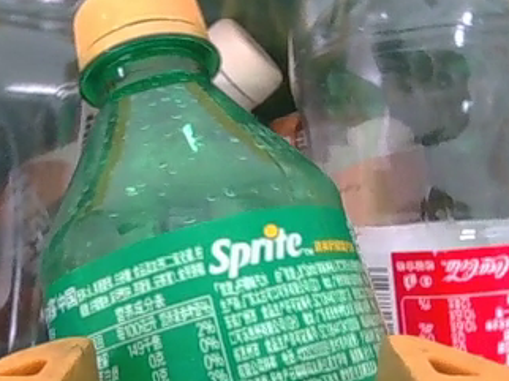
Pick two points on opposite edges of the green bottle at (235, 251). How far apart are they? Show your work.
Physical span ≈ 5.3 cm
Endpoints: (44, 253), (356, 250)
Span in pixels = √((356 − 44)² + (253 − 250)²) = 312 px
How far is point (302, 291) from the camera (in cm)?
9.4
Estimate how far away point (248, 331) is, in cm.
9.0
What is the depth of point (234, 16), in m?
0.22
